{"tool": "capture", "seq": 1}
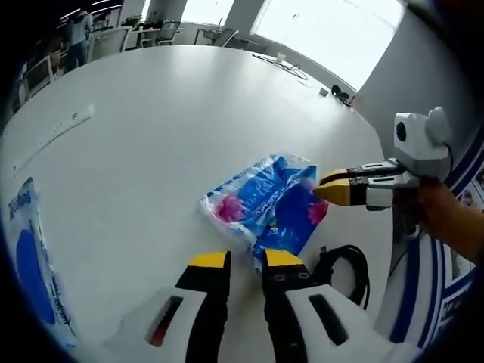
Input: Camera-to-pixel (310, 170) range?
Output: 181mm
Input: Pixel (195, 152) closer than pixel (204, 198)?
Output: No
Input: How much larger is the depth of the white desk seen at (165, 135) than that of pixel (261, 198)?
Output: 27mm
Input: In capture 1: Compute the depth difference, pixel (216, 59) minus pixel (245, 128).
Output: 231mm
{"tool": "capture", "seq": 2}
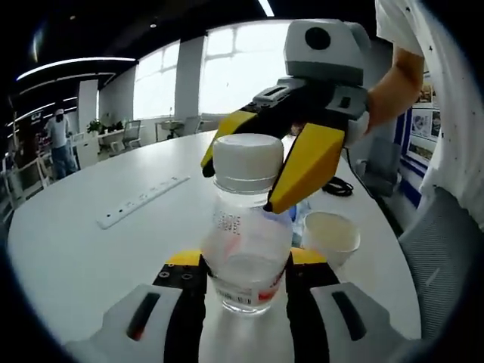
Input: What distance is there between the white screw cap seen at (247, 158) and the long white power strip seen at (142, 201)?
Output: 355mm
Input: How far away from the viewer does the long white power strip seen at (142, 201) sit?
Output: 314mm
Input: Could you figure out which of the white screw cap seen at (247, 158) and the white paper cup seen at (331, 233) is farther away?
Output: The white paper cup
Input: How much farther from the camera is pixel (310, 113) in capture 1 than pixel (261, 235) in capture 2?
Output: 343mm
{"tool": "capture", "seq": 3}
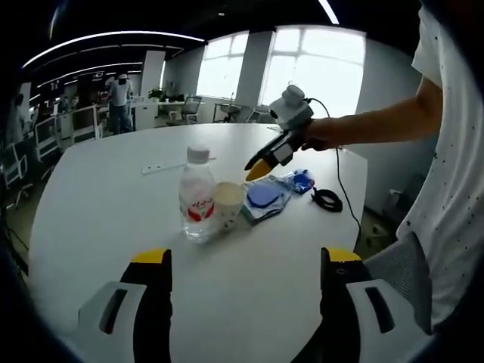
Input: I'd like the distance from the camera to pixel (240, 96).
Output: 2968mm
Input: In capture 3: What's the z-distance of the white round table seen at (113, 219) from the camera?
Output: 252mm
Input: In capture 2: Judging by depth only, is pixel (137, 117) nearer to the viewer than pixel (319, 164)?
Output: No
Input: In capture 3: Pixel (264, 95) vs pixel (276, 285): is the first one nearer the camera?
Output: No
